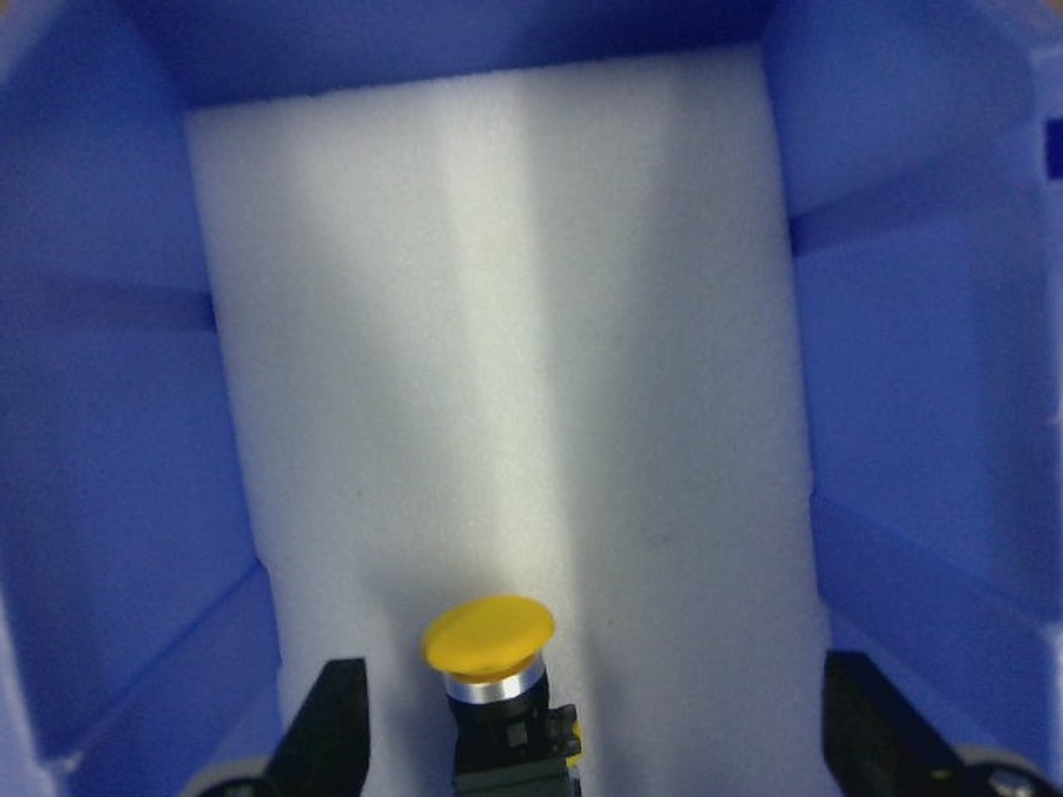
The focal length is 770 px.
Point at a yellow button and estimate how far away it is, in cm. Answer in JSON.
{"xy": [487, 640], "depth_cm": 21.6}
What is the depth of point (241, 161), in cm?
22.4
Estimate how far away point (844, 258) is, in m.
0.20
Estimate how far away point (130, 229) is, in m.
0.18
